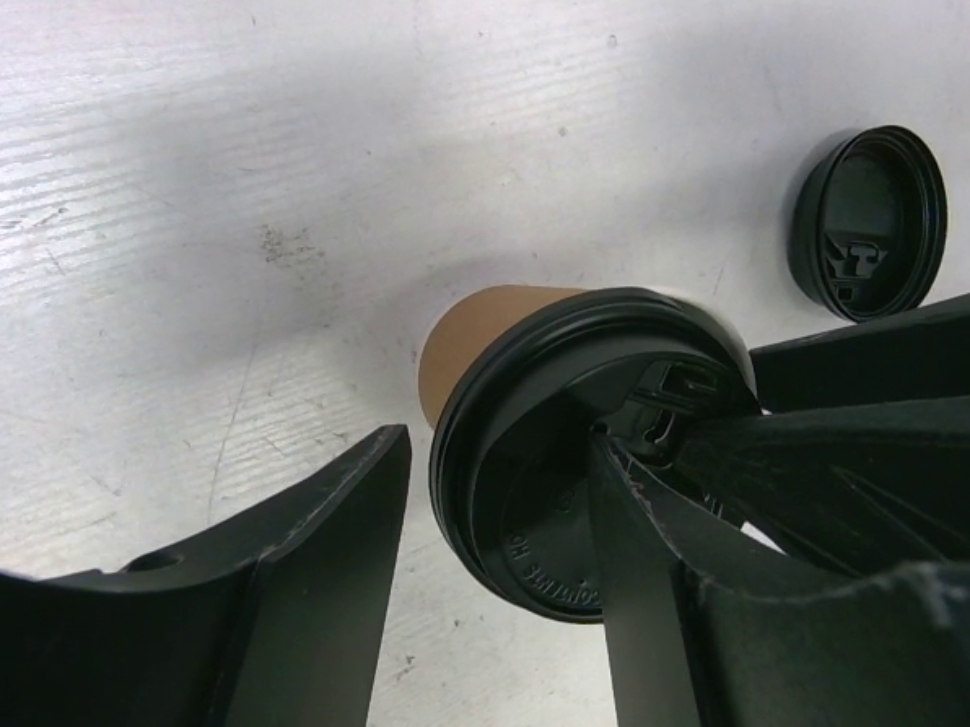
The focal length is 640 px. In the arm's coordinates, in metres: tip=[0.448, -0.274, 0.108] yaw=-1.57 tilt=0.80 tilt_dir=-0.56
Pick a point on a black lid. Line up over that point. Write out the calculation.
Black lid: at (869, 233)
Going straight down, the gripper lands at: (496, 445)
Gap right in the image ≈ 0.240 m
Gap up in the image ≈ 0.046 m
Image right, in the arm's axes = (cos(yaw), sin(yaw)) = (cos(-1.57), sin(-1.57)) = (0.001, -1.000)
Image up, in the arm's axes = (-sin(yaw), cos(yaw)) = (1.000, 0.001)
Move = gap right × image right + gap up × image up = 0.240 × (0.001, -1.000) + 0.046 × (1.000, 0.001) = (0.046, -0.240) m
New position = tip + move = (0.448, -0.274) + (0.046, -0.240) = (0.494, -0.514) m
Length of the move = √(0.046² + (-0.240)²) = 0.244 m
Already lined up (within 0.02 m)? 0.244 ≥ 0.02, so no
